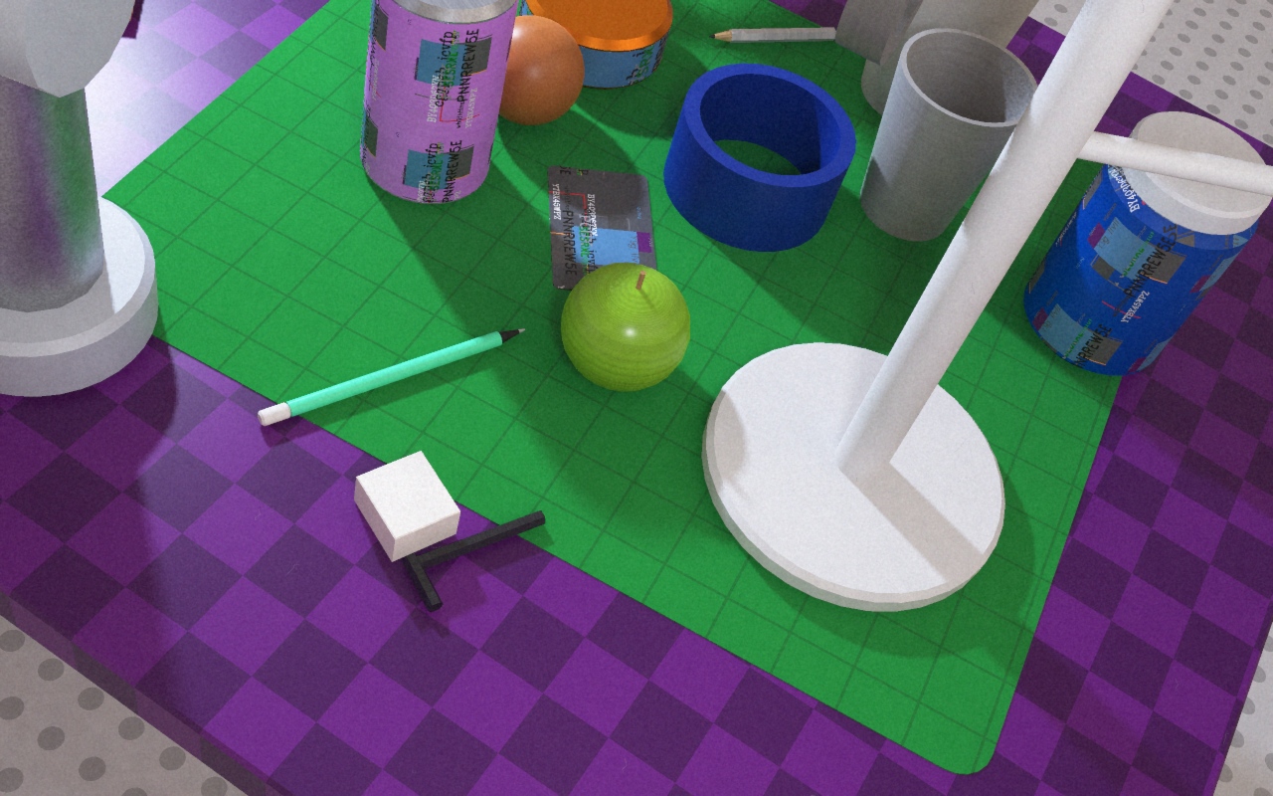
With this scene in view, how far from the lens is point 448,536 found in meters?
0.606

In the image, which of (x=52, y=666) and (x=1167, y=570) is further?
(x=52, y=666)

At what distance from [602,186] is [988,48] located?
214 millimetres

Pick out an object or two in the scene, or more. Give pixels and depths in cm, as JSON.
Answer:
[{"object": "card", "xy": [597, 222], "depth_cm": 73.7}, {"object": "ball", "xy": [541, 72], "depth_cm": 72.9}]

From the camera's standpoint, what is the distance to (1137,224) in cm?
67.1

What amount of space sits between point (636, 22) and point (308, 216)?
21.9cm

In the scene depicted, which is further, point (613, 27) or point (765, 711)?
point (613, 27)

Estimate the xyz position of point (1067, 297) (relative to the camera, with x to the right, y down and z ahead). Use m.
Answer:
(0.218, -0.051, 0.721)

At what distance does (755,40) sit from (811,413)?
28.5cm

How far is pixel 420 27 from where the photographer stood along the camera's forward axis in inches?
24.81

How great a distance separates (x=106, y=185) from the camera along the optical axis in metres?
0.685

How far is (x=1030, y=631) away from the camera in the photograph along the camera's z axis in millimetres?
641

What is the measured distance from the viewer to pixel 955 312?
22.07 inches

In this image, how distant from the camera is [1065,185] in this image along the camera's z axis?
837 mm

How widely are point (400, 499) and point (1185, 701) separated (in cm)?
35.8

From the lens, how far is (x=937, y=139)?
2.343 feet

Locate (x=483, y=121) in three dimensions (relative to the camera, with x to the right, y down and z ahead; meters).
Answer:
(-0.074, -0.133, 0.688)

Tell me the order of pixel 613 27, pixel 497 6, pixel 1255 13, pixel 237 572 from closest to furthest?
pixel 237 572, pixel 497 6, pixel 613 27, pixel 1255 13
